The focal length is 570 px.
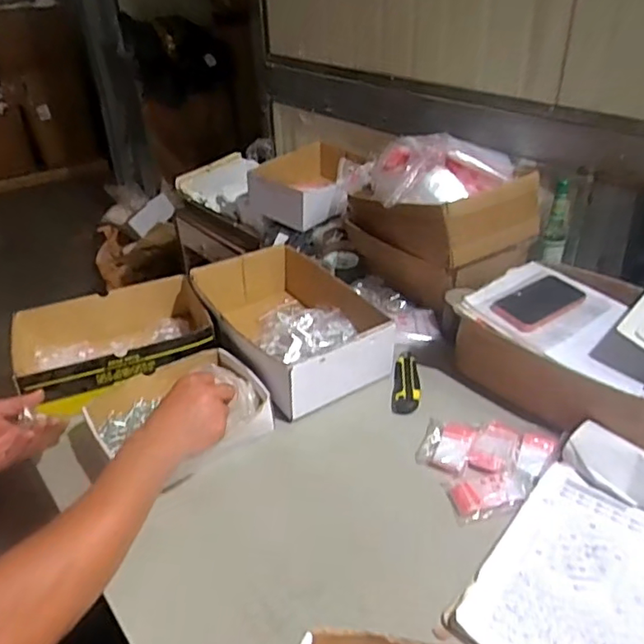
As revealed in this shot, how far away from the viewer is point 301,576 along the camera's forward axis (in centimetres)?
65.9

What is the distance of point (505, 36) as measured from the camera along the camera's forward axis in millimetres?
1124

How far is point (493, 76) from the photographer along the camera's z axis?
1162 millimetres

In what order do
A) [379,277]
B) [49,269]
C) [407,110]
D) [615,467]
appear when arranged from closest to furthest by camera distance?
[615,467] < [379,277] < [407,110] < [49,269]

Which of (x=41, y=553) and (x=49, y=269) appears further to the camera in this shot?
(x=49, y=269)

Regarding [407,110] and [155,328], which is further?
[407,110]

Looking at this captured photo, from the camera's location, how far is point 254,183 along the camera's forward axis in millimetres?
1378

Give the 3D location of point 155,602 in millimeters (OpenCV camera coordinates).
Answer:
(-179, 300, 609)

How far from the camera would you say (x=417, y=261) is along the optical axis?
1098mm

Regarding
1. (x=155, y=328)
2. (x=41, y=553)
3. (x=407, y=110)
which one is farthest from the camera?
(x=407, y=110)

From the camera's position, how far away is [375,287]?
1171 mm

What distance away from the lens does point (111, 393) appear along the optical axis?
33.41 inches

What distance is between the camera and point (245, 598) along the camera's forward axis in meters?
0.634

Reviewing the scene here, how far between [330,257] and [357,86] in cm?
49.7

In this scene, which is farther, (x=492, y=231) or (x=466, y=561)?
(x=492, y=231)

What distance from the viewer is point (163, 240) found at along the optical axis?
7.671 feet

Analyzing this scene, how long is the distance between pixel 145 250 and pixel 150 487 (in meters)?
1.888

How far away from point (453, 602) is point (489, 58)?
1022 mm

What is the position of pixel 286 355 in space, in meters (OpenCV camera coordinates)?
(-0.059, 0.055, 0.940)

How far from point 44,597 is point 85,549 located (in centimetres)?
5.0

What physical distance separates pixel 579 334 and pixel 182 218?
1194 mm

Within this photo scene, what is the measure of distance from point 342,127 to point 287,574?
1191mm

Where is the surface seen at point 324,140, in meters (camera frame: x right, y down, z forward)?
(0.008, -0.499, 1.564)
